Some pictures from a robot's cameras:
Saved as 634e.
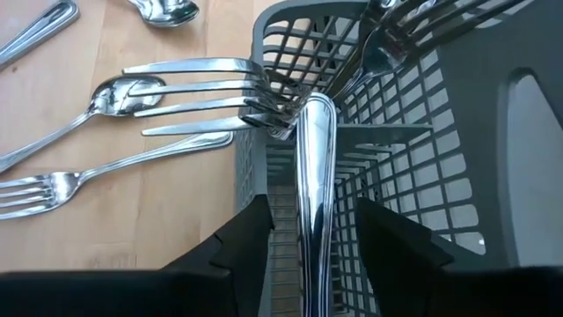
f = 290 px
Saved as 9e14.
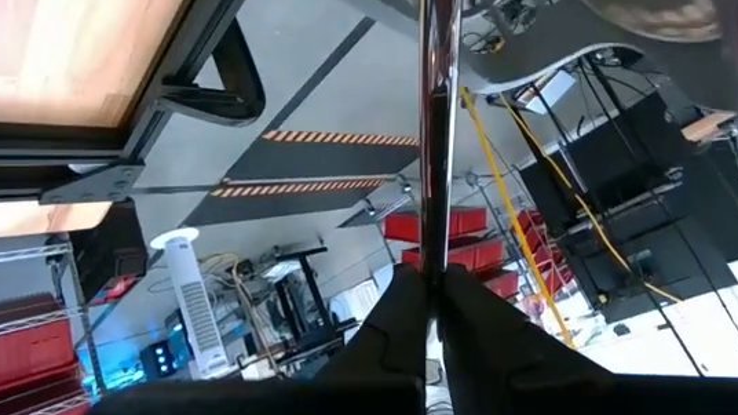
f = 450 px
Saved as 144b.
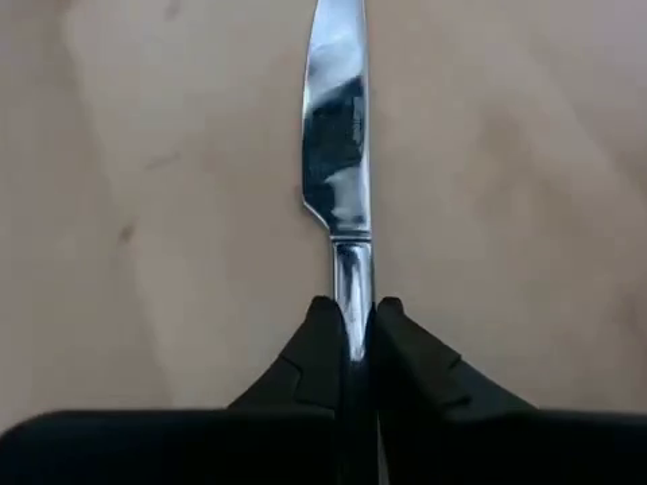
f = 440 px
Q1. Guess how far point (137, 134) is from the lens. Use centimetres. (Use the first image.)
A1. 23.0 cm from the camera.

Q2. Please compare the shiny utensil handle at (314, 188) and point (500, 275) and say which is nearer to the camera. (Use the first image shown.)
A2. Looks like point (500, 275).

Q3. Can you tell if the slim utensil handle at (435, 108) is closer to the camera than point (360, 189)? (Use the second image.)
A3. Yes.

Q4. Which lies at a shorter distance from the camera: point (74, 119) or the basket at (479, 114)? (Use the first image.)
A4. The basket at (479, 114) sits closer.

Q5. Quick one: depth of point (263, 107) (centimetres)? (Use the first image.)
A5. Estimated at 11.1 cm.

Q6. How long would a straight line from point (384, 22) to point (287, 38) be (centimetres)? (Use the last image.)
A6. Somewhere around 2.5 cm.

